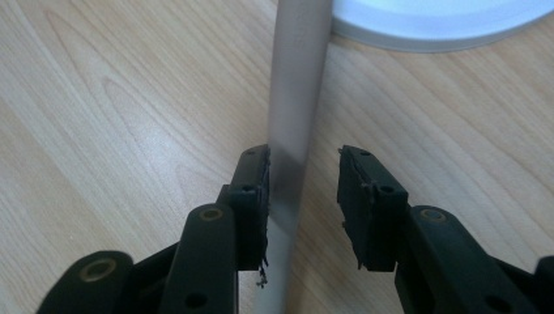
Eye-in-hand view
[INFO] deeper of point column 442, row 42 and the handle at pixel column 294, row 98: point column 442, row 42
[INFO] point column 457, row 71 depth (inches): 5.5
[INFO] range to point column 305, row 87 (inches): 4.7
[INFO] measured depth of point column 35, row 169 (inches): 5.7
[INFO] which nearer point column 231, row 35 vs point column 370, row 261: point column 370, row 261
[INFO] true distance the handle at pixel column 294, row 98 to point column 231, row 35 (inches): 2.3
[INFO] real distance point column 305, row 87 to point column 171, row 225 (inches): 3.6
